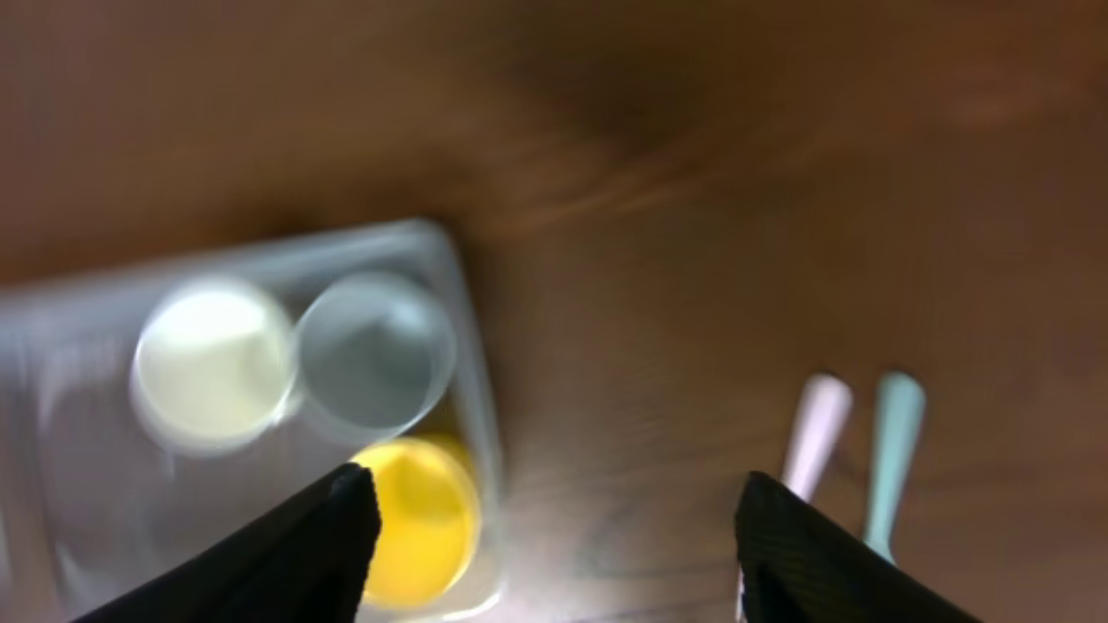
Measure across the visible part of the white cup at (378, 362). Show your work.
True size ≈ 8.2 cm
Edges: (368, 274), (387, 436)
Size in pixels = √((387 − 368)² + (436 − 274)²) = 163 px
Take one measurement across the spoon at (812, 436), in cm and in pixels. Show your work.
True size ≈ 2.6 cm
Edges: (793, 430), (834, 444)
Size in pixels = √((834 − 793)² + (444 − 430)²) = 43 px
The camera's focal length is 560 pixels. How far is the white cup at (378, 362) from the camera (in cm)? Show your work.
Depth = focal length × true size / size in pixels = 560 × 8.2 / 163 = 28.2 cm
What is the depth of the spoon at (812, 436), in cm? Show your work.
Depth = focal length × true size / size in pixels = 560 × 2.6 / 43 = 33.9 cm
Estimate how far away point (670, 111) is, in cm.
36.6
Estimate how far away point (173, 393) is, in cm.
27.0
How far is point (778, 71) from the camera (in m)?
0.366
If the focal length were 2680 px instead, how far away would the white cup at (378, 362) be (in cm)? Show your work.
Depth = focal length × true size / size in pixels = 2680 × 8.2 / 163 = 134.8 cm
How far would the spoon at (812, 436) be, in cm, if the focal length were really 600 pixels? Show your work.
Depth = focal length × true size / size in pixels = 600 × 2.6 / 43 = 36.3 cm
